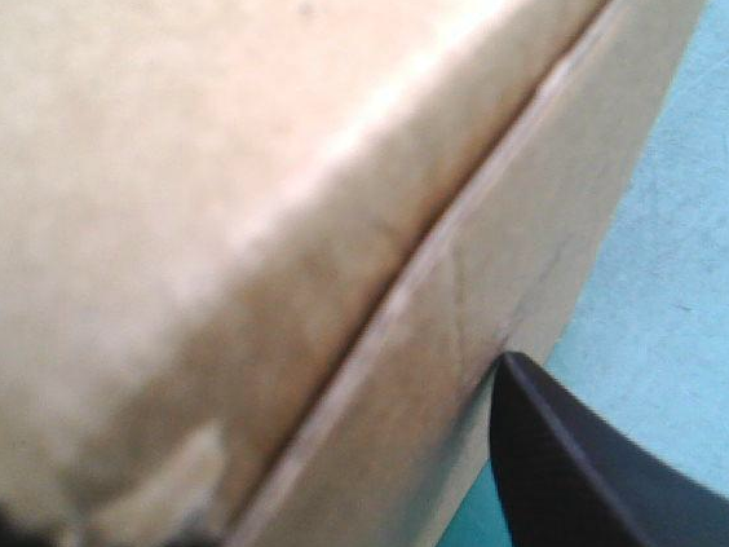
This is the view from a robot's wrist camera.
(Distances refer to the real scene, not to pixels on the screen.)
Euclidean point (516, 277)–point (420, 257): 4 cm
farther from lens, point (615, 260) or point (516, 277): point (615, 260)
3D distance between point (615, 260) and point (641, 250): 1 cm
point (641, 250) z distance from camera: 23 cm
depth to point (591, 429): 9 cm
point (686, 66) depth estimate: 25 cm
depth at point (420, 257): 7 cm
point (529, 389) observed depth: 10 cm
